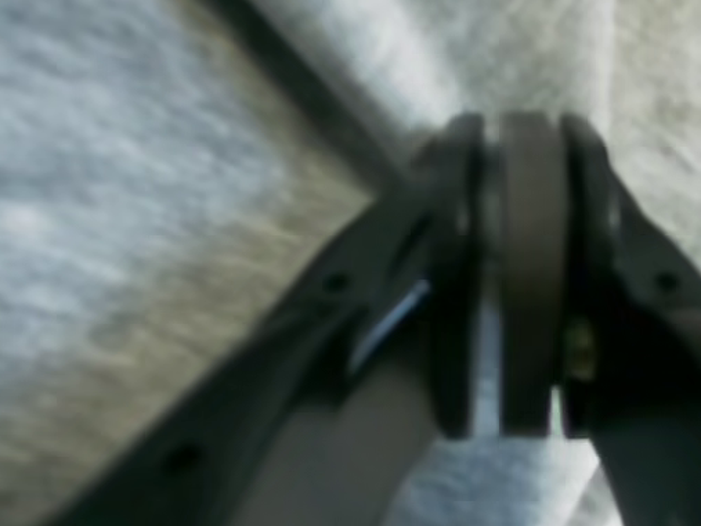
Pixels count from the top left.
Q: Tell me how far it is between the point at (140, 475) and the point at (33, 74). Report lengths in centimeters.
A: That's roughly 7.4 centimeters.
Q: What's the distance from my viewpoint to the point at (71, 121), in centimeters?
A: About 12.0 centimeters.
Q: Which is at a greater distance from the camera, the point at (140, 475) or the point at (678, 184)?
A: The point at (678, 184), by depth.
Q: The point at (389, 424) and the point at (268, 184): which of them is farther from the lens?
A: It would be the point at (268, 184).
